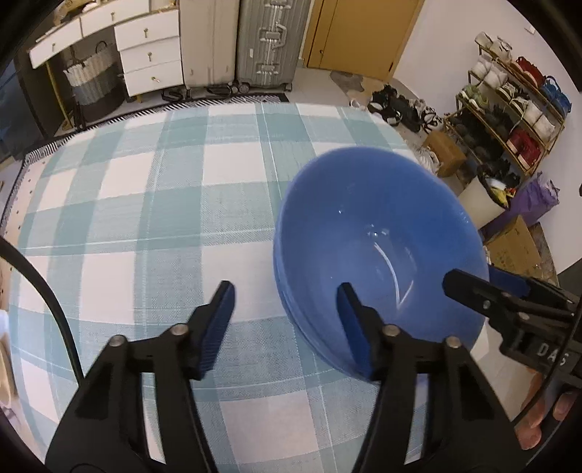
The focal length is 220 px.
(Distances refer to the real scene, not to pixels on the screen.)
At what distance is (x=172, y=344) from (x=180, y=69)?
1614mm

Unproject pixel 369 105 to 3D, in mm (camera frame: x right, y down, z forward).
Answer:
(623, -908, 1400)

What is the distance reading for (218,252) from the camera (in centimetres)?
24.7

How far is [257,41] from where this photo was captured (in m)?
1.023

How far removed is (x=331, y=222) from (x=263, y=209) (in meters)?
0.106

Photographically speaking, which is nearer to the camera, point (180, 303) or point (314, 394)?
point (314, 394)

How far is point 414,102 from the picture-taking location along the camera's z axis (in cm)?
155.7

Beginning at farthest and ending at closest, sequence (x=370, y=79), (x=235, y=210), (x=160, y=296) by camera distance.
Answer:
1. (x=370, y=79)
2. (x=235, y=210)
3. (x=160, y=296)

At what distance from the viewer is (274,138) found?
35.2 centimetres

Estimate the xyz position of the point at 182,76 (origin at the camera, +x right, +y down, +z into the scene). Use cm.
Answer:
(-69.0, -101.1, 112.3)

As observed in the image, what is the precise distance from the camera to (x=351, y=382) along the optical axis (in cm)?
18.6

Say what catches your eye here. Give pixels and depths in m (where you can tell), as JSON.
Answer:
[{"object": "teal checked tablecloth", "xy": [152, 203], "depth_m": 0.263}, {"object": "shoe rack", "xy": [515, 110]}]

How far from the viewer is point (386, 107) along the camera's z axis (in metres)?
1.363

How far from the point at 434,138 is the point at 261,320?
1.612 metres

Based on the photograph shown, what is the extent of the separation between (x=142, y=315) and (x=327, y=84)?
1970 millimetres

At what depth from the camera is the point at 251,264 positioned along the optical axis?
0.806ft

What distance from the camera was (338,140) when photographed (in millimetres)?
340

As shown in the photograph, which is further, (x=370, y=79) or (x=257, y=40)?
(x=370, y=79)
